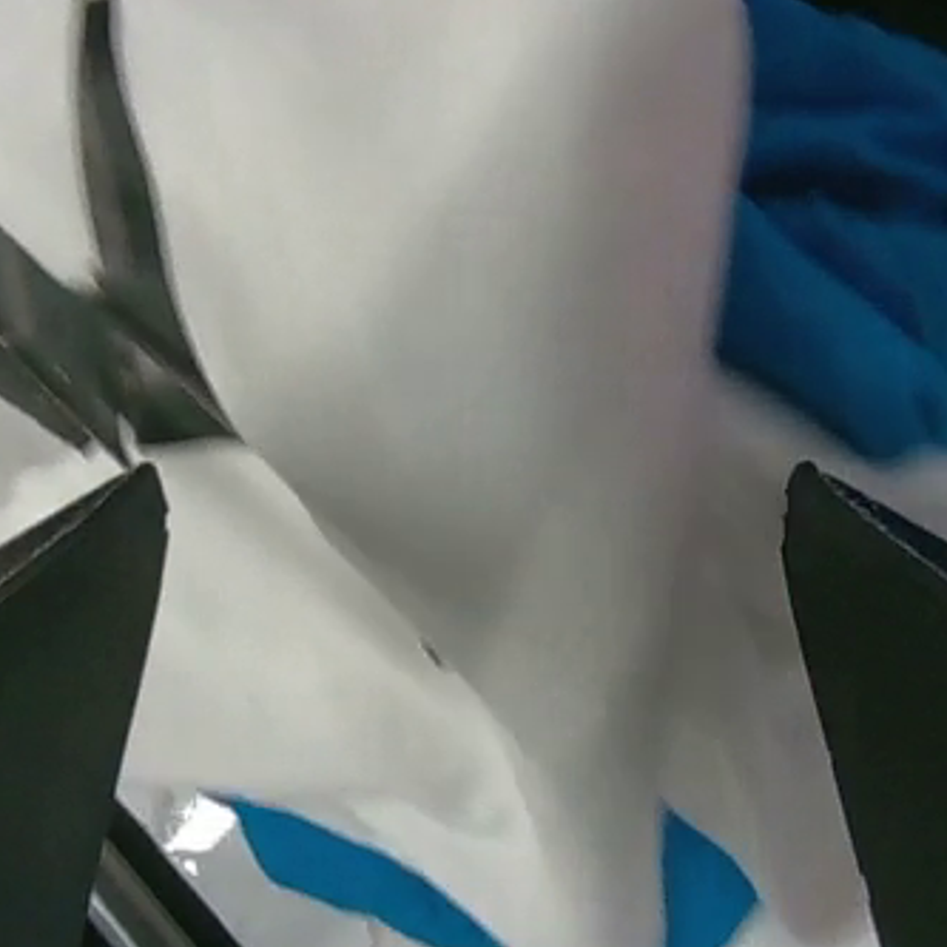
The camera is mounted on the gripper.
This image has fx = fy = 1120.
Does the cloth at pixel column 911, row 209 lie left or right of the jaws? right
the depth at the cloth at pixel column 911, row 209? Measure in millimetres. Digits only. 183
